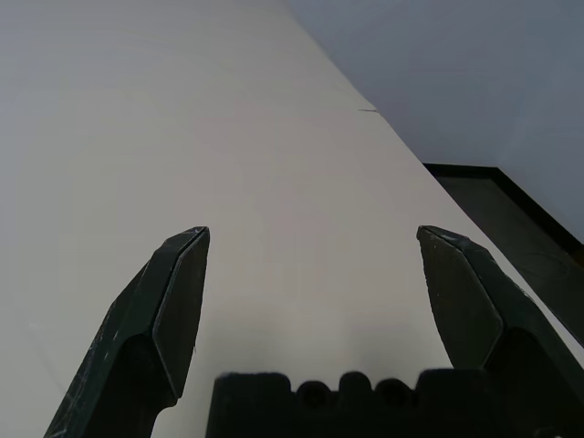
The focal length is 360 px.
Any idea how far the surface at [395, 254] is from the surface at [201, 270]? 177 mm
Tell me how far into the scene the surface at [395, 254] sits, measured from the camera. 255 mm
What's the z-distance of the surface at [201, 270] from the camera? 112 mm
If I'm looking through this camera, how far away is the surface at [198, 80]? 428 mm
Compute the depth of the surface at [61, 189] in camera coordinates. 243 mm
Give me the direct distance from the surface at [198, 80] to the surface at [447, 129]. 1272 mm
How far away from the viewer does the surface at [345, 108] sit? 444 mm
